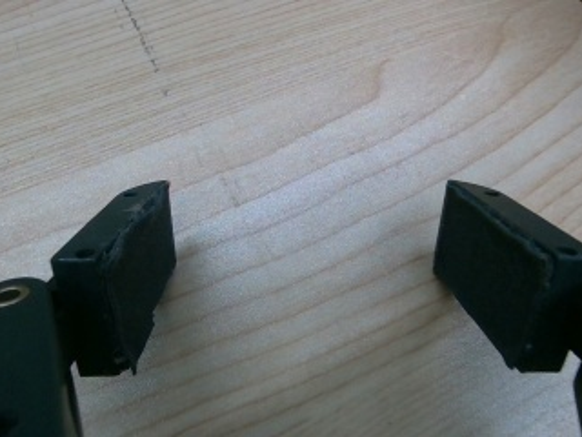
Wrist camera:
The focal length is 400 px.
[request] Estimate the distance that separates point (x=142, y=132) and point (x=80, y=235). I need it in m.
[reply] 0.062 m.
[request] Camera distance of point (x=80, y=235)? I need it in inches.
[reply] 2.6 in.
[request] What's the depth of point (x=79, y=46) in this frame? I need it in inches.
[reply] 5.3 in.
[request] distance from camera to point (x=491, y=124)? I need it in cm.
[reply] 12.6 cm.
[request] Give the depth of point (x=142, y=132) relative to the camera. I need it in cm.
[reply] 12.0 cm.
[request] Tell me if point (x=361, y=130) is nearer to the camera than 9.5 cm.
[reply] No.
